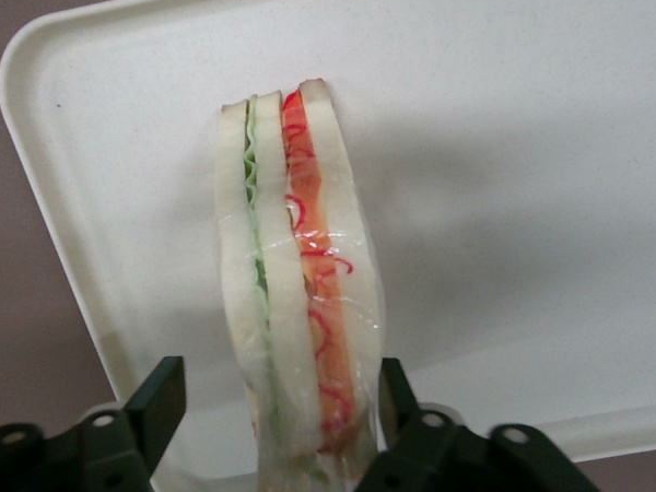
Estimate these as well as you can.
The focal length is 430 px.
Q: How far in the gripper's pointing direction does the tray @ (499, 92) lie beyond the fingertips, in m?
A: About 0.041 meters.
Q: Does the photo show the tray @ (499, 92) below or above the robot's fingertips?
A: Above.
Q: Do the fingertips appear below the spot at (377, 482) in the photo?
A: No.
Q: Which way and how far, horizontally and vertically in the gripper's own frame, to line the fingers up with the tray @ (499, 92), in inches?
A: Right: 3.7 inches, then up: 4.3 inches.
